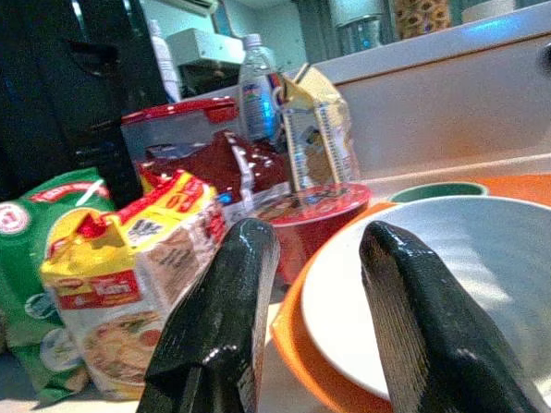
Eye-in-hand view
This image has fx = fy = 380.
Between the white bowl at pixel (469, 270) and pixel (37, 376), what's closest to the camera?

the white bowl at pixel (469, 270)

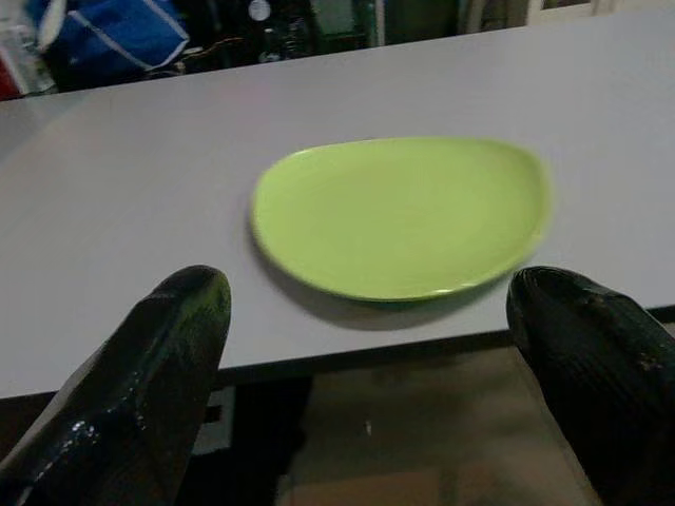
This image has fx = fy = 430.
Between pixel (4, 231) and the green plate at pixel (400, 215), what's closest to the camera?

the green plate at pixel (400, 215)

